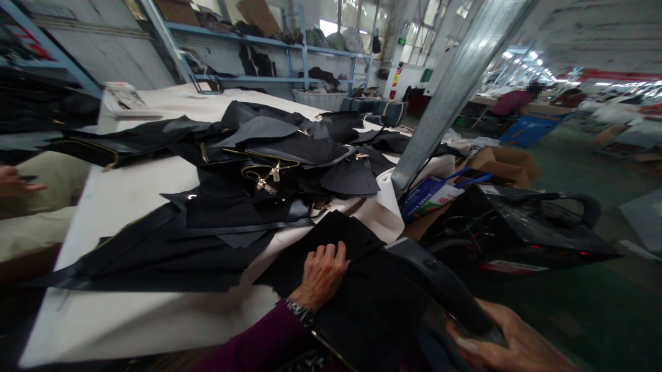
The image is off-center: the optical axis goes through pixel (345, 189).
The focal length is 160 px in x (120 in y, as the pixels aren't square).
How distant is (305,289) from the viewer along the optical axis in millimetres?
282

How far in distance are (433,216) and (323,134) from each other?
79.2 centimetres

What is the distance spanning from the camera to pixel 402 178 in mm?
441

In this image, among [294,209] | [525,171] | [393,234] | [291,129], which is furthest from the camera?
[525,171]

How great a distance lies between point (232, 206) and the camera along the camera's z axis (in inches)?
13.71

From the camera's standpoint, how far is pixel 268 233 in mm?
320

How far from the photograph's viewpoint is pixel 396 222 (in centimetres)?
42.8

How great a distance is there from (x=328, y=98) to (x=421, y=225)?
3.44 metres

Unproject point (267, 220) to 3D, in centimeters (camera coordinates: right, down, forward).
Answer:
(-16.4, 8.7, 33.8)

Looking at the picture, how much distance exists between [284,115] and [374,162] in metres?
0.46

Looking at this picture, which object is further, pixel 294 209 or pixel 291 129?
pixel 291 129

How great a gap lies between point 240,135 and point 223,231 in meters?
0.37

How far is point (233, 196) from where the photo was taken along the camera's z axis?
365 mm

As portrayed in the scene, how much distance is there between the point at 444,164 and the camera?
93.9 centimetres

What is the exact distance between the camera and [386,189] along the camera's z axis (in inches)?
17.25

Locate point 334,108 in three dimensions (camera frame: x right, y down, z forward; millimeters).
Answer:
(-223, -2249, 3347)

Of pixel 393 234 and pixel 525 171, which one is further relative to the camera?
pixel 525 171

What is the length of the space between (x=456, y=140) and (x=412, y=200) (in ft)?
4.41

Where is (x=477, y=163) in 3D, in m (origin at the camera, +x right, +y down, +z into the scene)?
(1.282, -0.335, 1.561)

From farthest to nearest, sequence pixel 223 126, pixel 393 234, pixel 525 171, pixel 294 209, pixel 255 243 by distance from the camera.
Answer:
1. pixel 525 171
2. pixel 223 126
3. pixel 393 234
4. pixel 294 209
5. pixel 255 243

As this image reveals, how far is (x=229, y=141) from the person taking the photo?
0.44m

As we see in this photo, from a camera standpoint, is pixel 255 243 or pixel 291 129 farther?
pixel 291 129

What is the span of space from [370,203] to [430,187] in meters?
0.59
